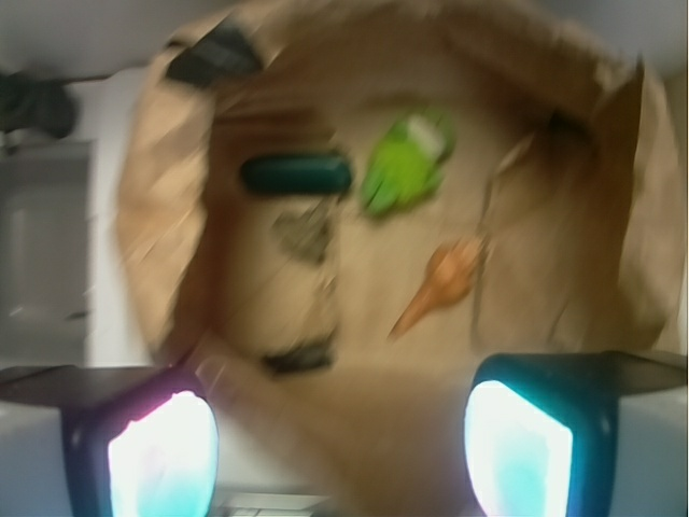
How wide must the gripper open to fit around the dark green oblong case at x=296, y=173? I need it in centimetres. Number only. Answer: 2.5
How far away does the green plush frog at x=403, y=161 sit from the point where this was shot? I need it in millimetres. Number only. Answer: 214
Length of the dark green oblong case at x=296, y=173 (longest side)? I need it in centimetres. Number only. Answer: 7.1
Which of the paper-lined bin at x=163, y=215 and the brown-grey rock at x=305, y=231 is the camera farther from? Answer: brown-grey rock
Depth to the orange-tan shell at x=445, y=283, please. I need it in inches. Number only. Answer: 8.7
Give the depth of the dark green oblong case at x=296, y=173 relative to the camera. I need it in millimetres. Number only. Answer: 222
